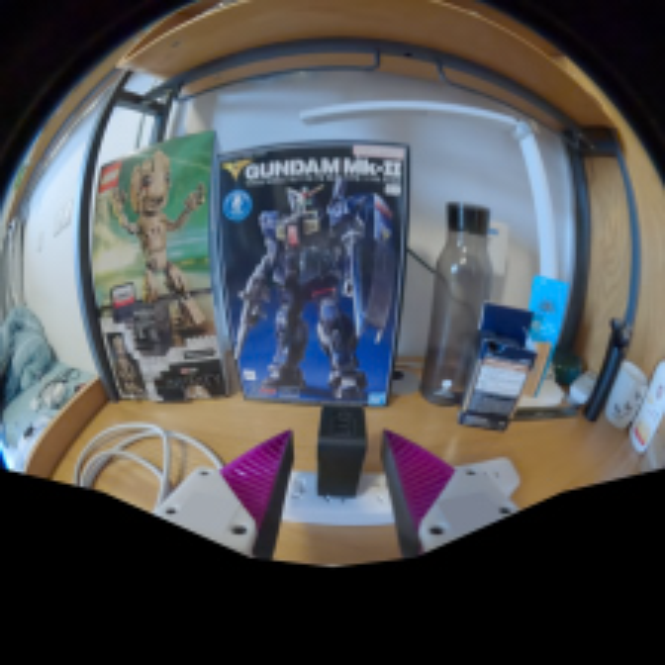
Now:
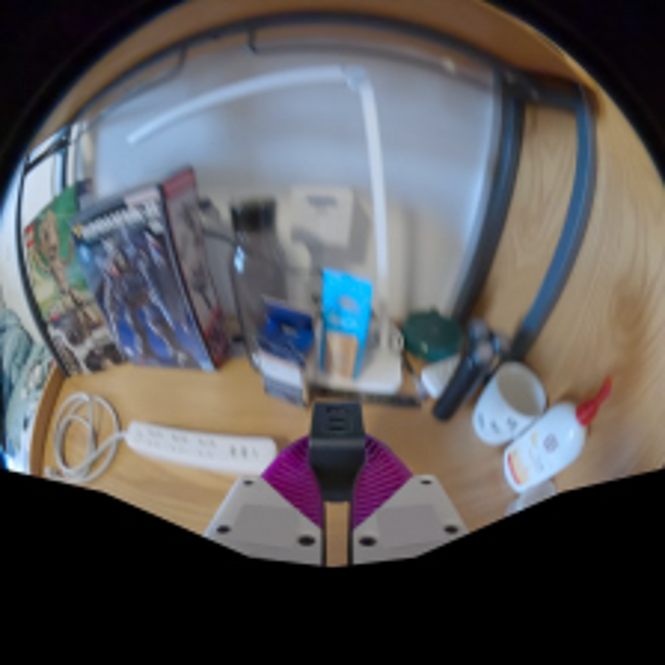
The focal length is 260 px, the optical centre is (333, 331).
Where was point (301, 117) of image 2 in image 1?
[454, 157]
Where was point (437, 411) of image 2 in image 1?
[589, 412]
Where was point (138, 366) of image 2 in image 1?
[253, 400]
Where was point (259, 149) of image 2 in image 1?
[421, 178]
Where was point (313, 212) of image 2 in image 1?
hidden
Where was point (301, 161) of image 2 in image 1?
[457, 197]
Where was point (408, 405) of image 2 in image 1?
[569, 415]
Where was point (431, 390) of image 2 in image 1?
[580, 397]
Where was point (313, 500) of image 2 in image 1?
on the gripper
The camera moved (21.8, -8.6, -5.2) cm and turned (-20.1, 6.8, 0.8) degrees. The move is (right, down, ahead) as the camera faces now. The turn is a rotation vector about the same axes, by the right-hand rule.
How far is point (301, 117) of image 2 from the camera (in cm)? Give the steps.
In image 1: (454, 157)
Lens distortion: too large to triangulate
Depth ≈ 28.5 cm
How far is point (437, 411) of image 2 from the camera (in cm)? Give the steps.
In image 1: (589, 412)
Lens distortion: too large to triangulate
Depth ≈ 34.2 cm
